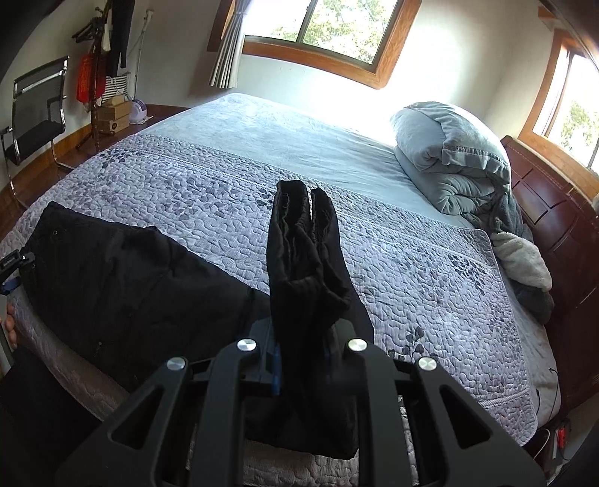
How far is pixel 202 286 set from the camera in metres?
0.313

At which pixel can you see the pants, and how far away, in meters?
(124, 277), 0.264 meters

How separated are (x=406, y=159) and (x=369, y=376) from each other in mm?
1217

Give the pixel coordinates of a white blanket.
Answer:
[520, 259]

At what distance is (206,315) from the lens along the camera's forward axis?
0.290m

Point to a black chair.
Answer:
[34, 112]

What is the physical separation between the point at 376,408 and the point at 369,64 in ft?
7.407

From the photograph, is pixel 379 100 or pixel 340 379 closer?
pixel 340 379

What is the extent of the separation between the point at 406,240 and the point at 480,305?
0.997 ft

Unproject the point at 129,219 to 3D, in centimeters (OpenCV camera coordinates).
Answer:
(-35.5, -5.3, 37.7)

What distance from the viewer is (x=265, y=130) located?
958mm

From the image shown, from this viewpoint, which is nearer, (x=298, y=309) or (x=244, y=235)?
(x=298, y=309)

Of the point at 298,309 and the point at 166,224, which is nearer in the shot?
the point at 298,309

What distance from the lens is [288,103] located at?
1.761 m

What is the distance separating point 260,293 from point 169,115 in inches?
100.01

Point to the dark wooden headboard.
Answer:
[554, 217]

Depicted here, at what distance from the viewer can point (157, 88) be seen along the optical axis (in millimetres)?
1681

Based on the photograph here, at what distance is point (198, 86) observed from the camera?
5.535ft

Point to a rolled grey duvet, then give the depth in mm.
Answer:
(453,150), 744 mm

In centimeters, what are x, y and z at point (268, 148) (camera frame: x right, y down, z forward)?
(-12.4, -37.3, 82.9)

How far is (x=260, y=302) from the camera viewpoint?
33.6 cm

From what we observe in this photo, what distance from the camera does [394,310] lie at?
409mm
